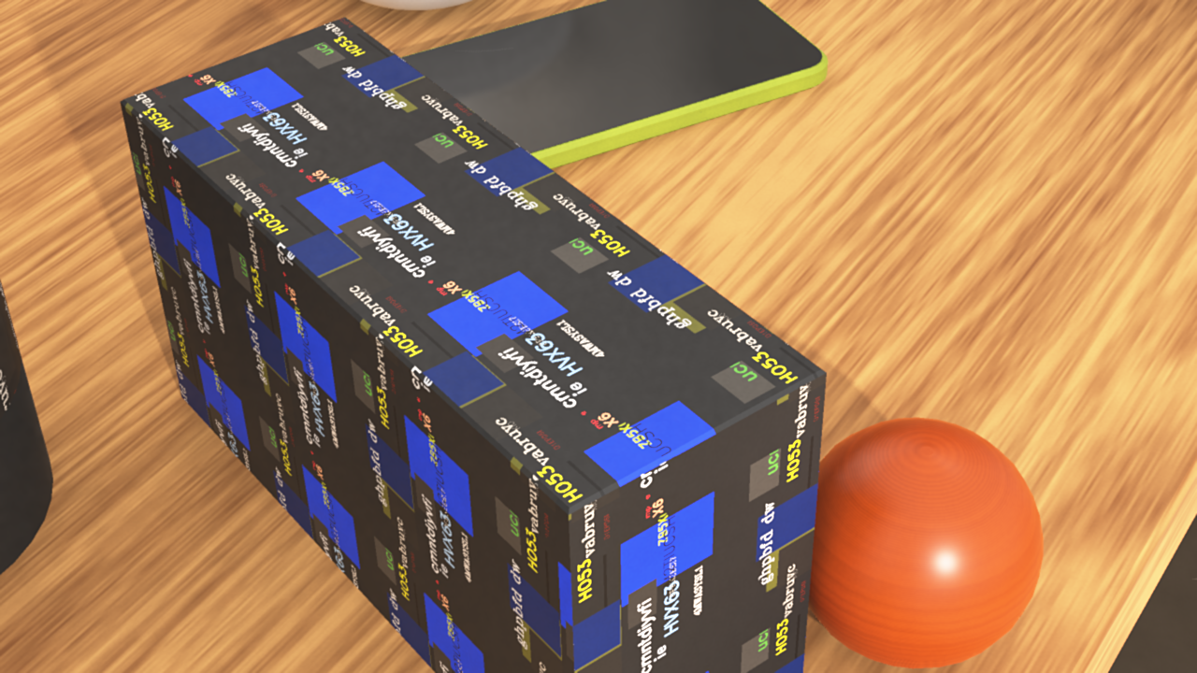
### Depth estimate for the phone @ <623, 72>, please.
The camera is separated from the phone @ <623, 72> by 627mm.

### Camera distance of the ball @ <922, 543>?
From the viewpoint of this photo, the ball @ <922, 543> is 400mm away.

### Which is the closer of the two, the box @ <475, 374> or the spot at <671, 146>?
Of the box @ <475, 374> and the spot at <671, 146>, the shallower in depth is the box @ <475, 374>.

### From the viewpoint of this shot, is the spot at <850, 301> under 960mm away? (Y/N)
Y

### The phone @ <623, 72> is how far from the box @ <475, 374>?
Measured point to point, the box @ <475, 374> and the phone @ <623, 72> are 274mm apart.

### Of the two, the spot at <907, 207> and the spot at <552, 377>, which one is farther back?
For the spot at <907, 207> versus the spot at <552, 377>, the deeper object is the spot at <907, 207>.

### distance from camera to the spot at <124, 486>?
Relative to the camera, the spot at <124, 486> sits at a depth of 488mm.

